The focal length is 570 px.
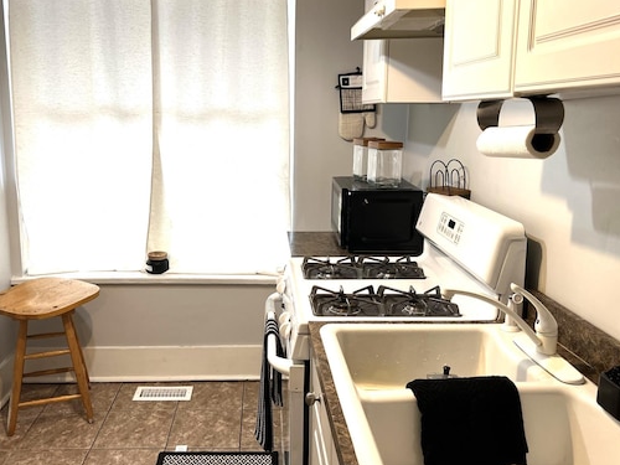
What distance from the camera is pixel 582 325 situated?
52.0 inches

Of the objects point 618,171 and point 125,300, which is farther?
point 125,300

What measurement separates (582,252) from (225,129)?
2019mm

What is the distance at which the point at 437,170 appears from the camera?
7.98ft

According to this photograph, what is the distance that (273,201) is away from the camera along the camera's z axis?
3.06m

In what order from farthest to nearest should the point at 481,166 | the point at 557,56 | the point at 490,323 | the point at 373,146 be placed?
1. the point at 373,146
2. the point at 481,166
3. the point at 490,323
4. the point at 557,56

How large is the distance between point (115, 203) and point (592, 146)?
92.4 inches

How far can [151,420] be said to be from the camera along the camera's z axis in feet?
8.99

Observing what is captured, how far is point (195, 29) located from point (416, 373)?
2.11 metres

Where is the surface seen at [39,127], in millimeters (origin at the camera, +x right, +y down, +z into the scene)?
(-1402, -545, 2839)

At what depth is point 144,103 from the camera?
289cm

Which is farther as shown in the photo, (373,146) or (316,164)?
(316,164)

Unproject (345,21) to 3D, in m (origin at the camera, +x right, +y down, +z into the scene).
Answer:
(0.18, -1.09, 2.92)

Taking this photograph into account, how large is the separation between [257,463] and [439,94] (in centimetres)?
167

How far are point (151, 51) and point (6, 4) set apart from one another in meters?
0.75

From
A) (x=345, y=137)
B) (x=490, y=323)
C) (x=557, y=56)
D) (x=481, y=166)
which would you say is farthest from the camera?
(x=345, y=137)

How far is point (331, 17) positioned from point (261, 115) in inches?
24.4

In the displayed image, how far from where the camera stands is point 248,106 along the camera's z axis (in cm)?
295

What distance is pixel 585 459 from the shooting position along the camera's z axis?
1.15m

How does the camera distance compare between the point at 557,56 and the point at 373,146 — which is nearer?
the point at 557,56

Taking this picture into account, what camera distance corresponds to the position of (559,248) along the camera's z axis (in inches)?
57.6

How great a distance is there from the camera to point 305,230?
10.1 feet

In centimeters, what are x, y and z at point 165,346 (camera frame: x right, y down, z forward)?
(-80, 63, 312)
